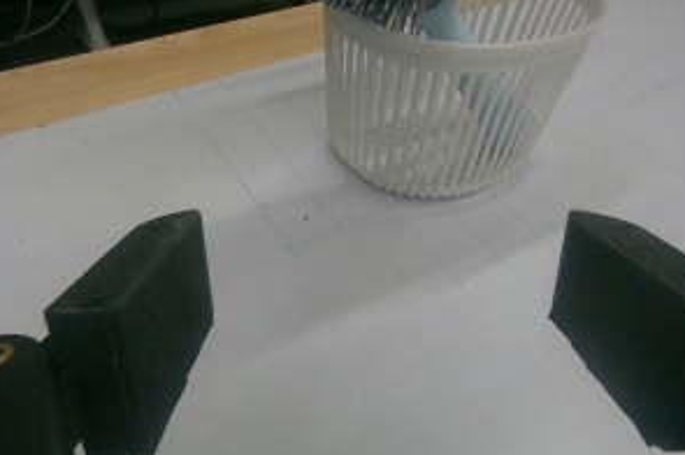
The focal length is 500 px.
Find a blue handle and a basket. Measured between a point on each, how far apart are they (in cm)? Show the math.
Blue handle: at (488, 96), depth ≈ 22.4 cm
Basket: at (458, 91), depth ≈ 21.9 cm
Offset across the image ≈ 1.4 cm
Depth offset = 22.4 - 21.9 = 0.5 cm
Total distance = √(offset across the image² + depth offset²) = √(1.4² + 0.5²) = 1.5 cm
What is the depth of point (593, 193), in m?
0.300
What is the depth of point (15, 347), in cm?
7.1
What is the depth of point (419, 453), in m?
0.195
